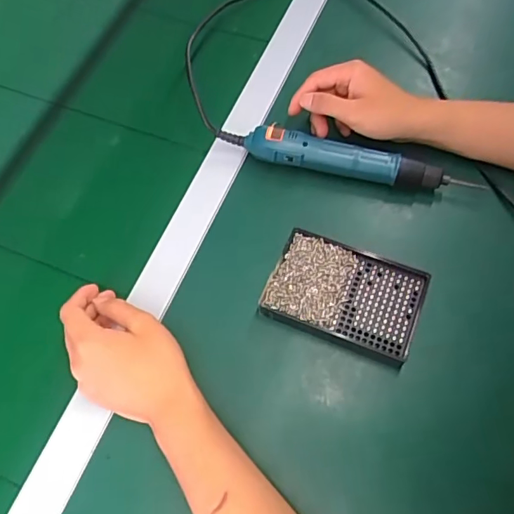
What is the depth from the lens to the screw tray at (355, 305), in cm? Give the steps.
Opposite edges: (272, 271), (417, 322)
Actual size across the line of sight ≈ 14.6 cm
Size in pixels = √((417 - 272)² + (322 - 271)²) = 154 px
Focal length ≈ 490 px
Distance = focal length · actual size / size in pixels = 490 · 14.6 / 154 = 46.5 cm
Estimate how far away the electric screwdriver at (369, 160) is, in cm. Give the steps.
Opposite edges: (248, 133), (487, 188)
Actual size across the line of sight ≈ 26.2 cm
Size in pixels = √((487 - 248)² + (188 - 133)²) = 245 px
Distance = focal length · actual size / size in pixels = 490 · 26.2 / 245 = 52.4 cm
